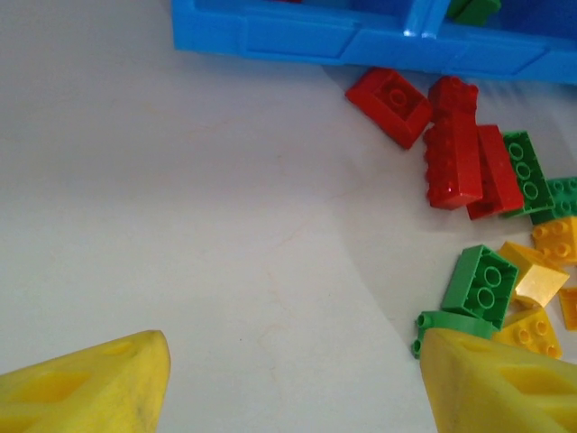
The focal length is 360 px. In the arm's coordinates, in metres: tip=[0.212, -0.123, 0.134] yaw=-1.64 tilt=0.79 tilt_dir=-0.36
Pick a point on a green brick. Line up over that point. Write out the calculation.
Green brick: at (481, 328)
Going straight down, the gripper lands at: (237, 336)
Gap right in the image ≈ 0.141 m
Gap up in the image ≈ 0.003 m
Image right, in the arm's axes = (cos(yaw), sin(yaw)) = (cos(-1.64), sin(-1.64)) = (-0.069, -0.998)
Image up, in the arm's axes = (-sin(yaw), cos(yaw)) = (0.998, -0.069)
Move = gap right × image right + gap up × image up = 0.141 × (-0.069, -0.998) + 0.003 × (0.998, -0.069) = (-0.007, -0.141) m
Goal = tip + move = (0.212, -0.123) + (-0.007, -0.141) = (0.205, -0.264) m
Distance to move = √((-0.007)² + (-0.141)²) = 0.141 m
Lined up to begin with (within 0.02 m)? 0.141 ≥ 0.02, so no
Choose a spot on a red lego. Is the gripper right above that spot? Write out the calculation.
Red lego: at (383, 95)
Going straight down, the gripper lands at: (237, 336)
Gap right in the image ≈ 0.096 m
Gap up in the image ≈ 0.164 m
Image right, in the arm's axes = (cos(yaw), sin(yaw)) = (cos(-1.64), sin(-1.64)) = (-0.069, -0.998)
Image up, in the arm's axes = (-sin(yaw), cos(yaw)) = (0.998, -0.069)
Move = gap right × image right + gap up × image up = 0.096 × (-0.069, -0.998) + 0.164 × (0.998, -0.069) = (0.157, -0.107) m
Goal = tip + move = (0.212, -0.123) + (0.157, -0.107) = (0.369, -0.230) m
Distance to move = √(0.157² + (-0.107)²) = 0.190 m
Lined up (within 0.02 m)? 0.190 ≥ 0.02, so no
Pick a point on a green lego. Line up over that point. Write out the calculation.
Green lego: at (480, 290)
Going straight down, the gripper lands at: (237, 336)
Gap right in the image ≈ 0.153 m
Gap up in the image ≈ 0.027 m
Image right, in the arm's axes = (cos(yaw), sin(yaw)) = (cos(-1.64), sin(-1.64)) = (-0.069, -0.998)
Image up, in the arm's axes = (-sin(yaw), cos(yaw)) = (0.998, -0.069)
Move = gap right × image right + gap up × image up = 0.153 × (-0.069, -0.998) + 0.027 × (0.998, -0.069) = (0.016, -0.155) m
Goal = tip + move = (0.212, -0.123) + (0.016, -0.155) = (0.228, -0.278) m
Distance to move = √(0.016² + (-0.155)²) = 0.156 m
Lined up to begin with (within 0.02 m)? 0.156 ≥ 0.02, so no
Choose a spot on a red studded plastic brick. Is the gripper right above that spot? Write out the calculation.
Red studded plastic brick: at (452, 155)
Going straight down, the gripper lands at: (237, 336)
Gap right in the image ≈ 0.139 m
Gap up in the image ≈ 0.117 m
Image right, in the arm's axes = (cos(yaw), sin(yaw)) = (cos(-1.64), sin(-1.64)) = (-0.069, -0.998)
Image up, in the arm's axes = (-sin(yaw), cos(yaw)) = (0.998, -0.069)
Move = gap right × image right + gap up × image up = 0.139 × (-0.069, -0.998) + 0.117 × (0.998, -0.069) = (0.107, -0.147) m
Goal = tip + move = (0.212, -0.123) + (0.107, -0.147) = (0.319, -0.270) m
Distance to move = √(0.107² + (-0.147)²) = 0.182 m
Lined up (within 0.02 m)? 0.182 ≥ 0.02, so no
